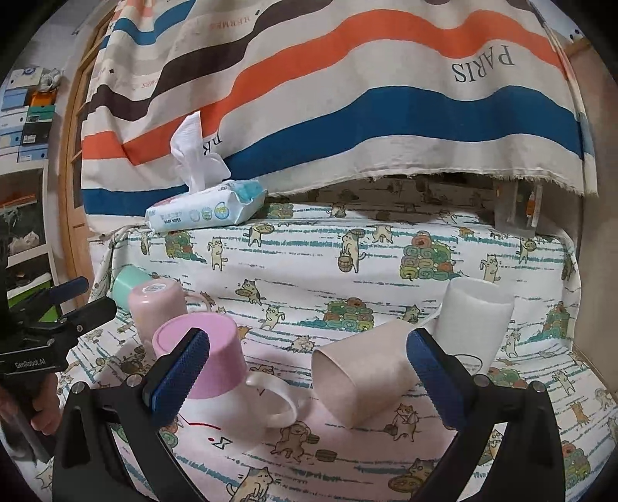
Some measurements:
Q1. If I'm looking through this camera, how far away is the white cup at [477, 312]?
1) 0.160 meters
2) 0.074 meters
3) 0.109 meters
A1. 1

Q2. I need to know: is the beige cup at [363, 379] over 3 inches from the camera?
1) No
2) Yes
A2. 2

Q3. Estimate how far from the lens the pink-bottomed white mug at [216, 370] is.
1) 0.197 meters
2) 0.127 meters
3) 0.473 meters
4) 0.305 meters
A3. 2

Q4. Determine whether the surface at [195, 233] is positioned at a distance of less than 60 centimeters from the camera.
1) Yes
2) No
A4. 1

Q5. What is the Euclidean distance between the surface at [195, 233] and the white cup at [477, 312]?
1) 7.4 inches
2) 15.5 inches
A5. 2

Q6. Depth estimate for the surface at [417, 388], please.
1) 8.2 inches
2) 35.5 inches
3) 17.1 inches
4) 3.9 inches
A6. 1

